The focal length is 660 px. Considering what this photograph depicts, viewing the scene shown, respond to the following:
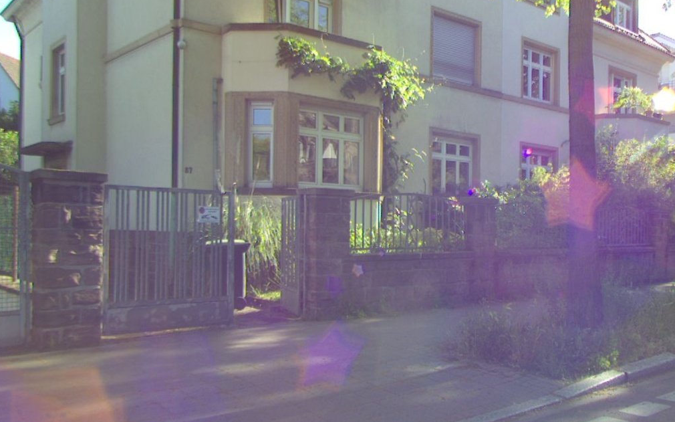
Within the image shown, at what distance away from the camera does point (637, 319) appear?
306 inches

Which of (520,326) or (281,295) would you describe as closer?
(520,326)

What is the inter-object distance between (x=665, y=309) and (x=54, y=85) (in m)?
15.8

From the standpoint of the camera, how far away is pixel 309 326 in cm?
864

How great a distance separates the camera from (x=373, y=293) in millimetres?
9871

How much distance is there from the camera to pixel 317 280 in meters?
9.32

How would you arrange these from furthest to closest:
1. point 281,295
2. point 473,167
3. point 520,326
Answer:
1. point 473,167
2. point 281,295
3. point 520,326

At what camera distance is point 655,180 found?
19409mm

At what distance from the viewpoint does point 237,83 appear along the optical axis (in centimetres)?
1369

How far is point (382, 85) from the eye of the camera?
14659mm

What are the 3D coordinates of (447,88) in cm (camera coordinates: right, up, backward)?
(306, 325, -1815)

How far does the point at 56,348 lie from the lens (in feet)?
23.6

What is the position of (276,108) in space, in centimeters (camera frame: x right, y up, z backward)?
(-120, 198, -1355)

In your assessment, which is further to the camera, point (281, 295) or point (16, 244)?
point (281, 295)

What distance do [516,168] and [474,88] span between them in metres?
2.87

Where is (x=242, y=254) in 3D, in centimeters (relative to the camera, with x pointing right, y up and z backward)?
(-147, -67, -1073)

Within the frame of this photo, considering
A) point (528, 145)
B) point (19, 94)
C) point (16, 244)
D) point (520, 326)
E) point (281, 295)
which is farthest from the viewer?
point (19, 94)

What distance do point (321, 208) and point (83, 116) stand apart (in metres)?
9.58

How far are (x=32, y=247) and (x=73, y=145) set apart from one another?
9.99 metres

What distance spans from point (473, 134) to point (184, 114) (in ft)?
28.6

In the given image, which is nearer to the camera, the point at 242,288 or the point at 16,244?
the point at 16,244

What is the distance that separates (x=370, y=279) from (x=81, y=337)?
13.4 ft

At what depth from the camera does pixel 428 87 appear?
17.7m
